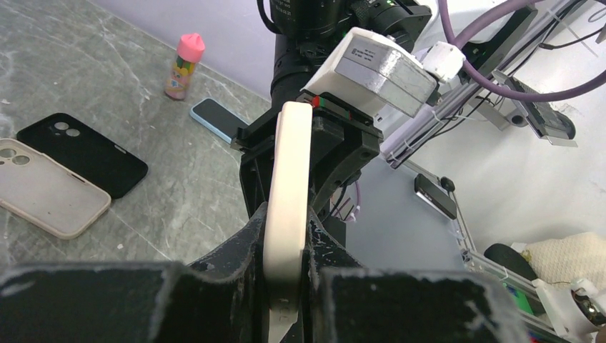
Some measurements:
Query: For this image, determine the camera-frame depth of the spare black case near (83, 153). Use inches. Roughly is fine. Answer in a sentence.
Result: From where the picture was taken, the spare black case near (83, 153) is about 17 inches away.
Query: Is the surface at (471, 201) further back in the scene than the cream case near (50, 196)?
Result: yes
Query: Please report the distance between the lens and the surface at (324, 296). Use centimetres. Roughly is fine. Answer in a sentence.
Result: Looking through the camera, the surface at (324, 296) is about 3 centimetres away.
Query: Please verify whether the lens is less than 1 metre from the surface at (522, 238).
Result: no
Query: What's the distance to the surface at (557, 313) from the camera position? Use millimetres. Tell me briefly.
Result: The depth of the surface at (557, 313) is 780 millimetres.
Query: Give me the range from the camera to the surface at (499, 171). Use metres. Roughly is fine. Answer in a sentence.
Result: The surface at (499, 171) appears at a camera distance of 1.19 metres.
